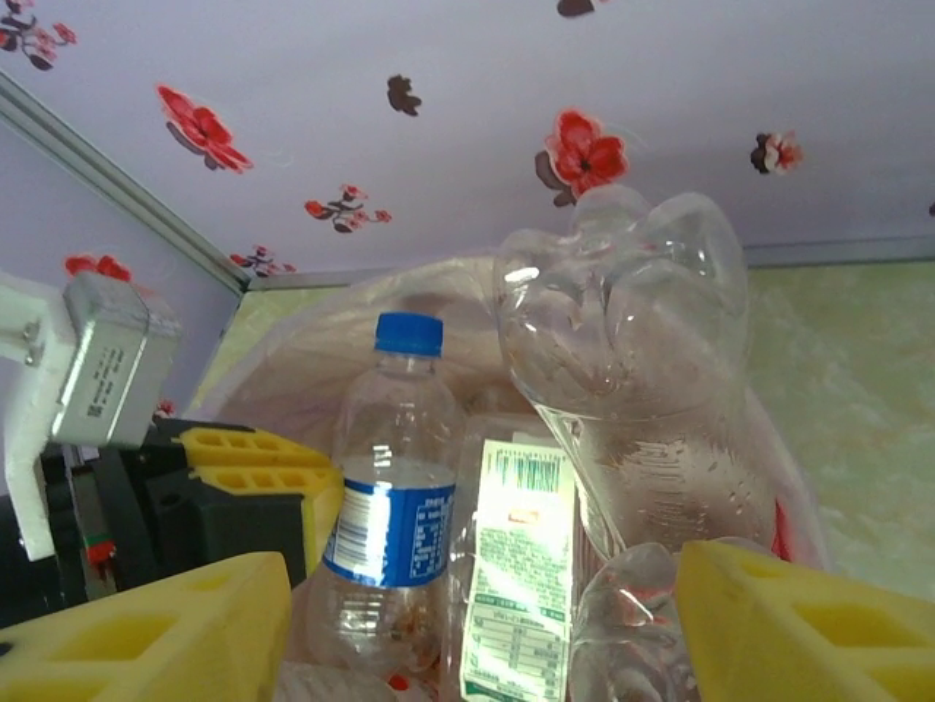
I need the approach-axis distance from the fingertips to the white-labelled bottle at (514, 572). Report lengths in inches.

3.7in

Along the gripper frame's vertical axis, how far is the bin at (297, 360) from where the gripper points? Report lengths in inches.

Down by 2.0in

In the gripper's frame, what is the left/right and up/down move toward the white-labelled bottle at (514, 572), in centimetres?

Right by 1.5cm; down by 9.7cm

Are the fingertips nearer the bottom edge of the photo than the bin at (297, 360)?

Yes

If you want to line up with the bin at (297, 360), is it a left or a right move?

Left

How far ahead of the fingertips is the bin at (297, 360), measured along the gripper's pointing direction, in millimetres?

184mm

